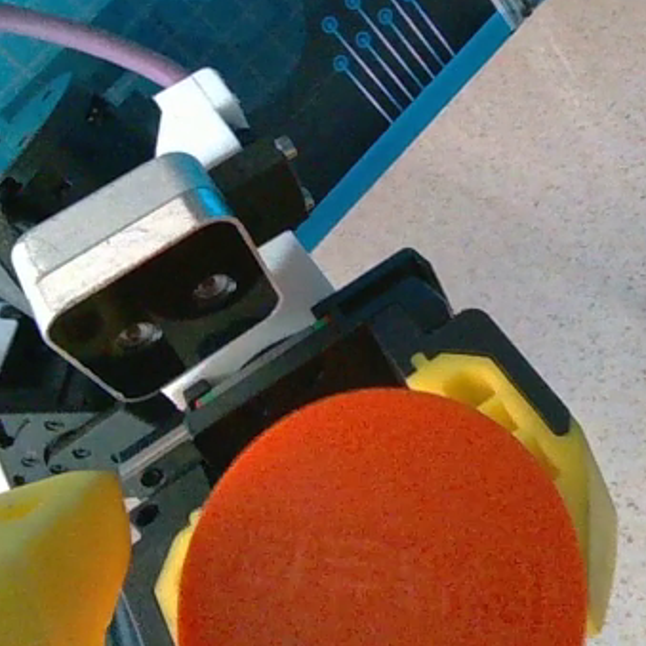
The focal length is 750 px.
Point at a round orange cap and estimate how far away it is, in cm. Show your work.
Location: (382, 538)
Opposite edges: (191, 534), (574, 534)
Apparent size = 574 − 191 = 383 px
True size ≈ 4.5 cm
Distance = focal length × true size / apparent size = 750 × 4.5 / 383 = 8.8 cm
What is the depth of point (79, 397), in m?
0.260
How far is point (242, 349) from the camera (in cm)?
19.4
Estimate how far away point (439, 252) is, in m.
0.659
